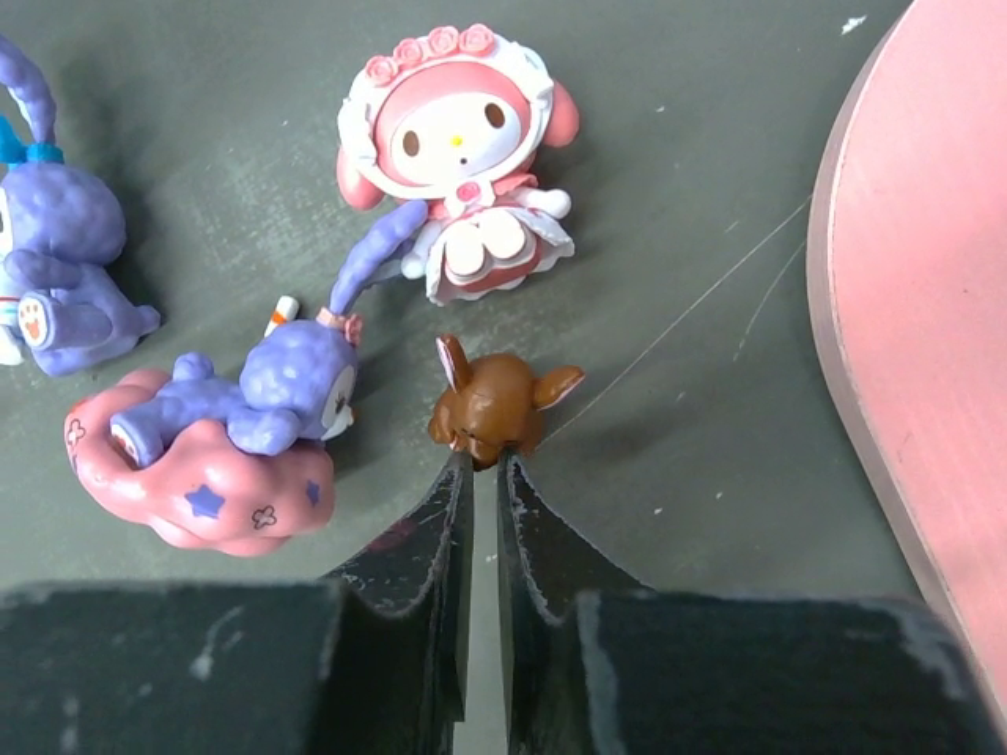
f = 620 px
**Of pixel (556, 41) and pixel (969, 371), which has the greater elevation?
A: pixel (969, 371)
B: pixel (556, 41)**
A

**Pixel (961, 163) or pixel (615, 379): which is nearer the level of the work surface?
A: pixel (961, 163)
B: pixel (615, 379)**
B

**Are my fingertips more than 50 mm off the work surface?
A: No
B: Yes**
A

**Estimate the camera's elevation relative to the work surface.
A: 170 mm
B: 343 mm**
A

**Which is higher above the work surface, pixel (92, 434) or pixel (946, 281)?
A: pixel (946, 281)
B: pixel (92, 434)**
B

